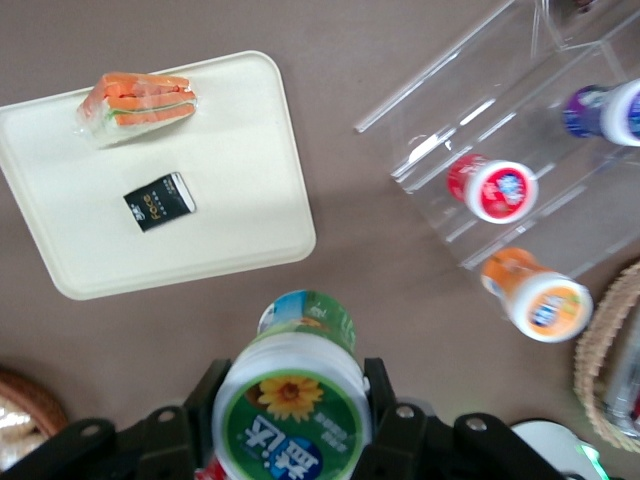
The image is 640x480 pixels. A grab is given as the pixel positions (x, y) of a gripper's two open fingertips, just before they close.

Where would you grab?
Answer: [[148, 175], [177, 226]]

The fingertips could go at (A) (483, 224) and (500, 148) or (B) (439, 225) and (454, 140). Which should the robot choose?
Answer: A

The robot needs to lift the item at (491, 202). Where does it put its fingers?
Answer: [[470, 223], [510, 149]]

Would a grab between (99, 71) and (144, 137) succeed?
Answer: Yes

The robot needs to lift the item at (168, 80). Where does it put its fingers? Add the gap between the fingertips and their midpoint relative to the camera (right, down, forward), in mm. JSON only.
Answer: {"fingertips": [[95, 72], [130, 144]], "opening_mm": 77, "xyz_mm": [-221, -138, 401]}

